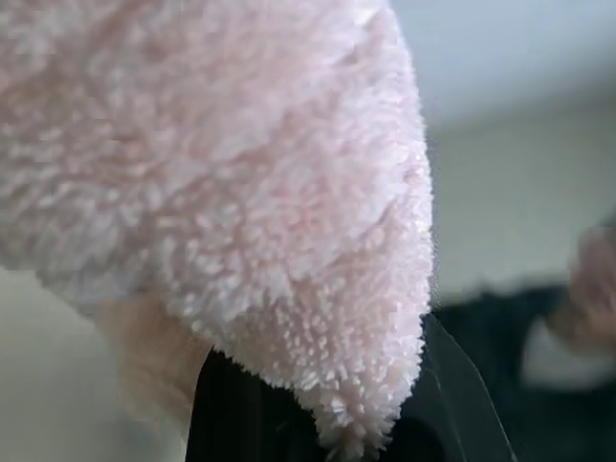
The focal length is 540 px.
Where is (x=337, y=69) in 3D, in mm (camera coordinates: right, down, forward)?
(3, -17, 55)

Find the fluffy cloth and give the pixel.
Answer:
(147,111)

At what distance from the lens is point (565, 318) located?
0.893 meters

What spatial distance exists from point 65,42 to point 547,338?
966 millimetres

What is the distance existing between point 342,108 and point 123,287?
1.19 inches

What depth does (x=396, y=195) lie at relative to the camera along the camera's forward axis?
0.193 ft

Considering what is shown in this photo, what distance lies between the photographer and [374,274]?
57 mm

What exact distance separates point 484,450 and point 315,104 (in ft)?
0.134

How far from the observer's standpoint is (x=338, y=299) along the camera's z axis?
0.056m

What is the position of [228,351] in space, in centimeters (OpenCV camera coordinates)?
(-0.9, 1.3, 5.9)

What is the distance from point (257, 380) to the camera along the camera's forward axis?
5.9 centimetres

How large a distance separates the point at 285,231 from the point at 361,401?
21 millimetres

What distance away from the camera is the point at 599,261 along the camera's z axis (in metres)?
0.873

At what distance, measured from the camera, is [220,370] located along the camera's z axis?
61 mm

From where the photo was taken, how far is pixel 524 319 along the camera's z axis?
91.4cm
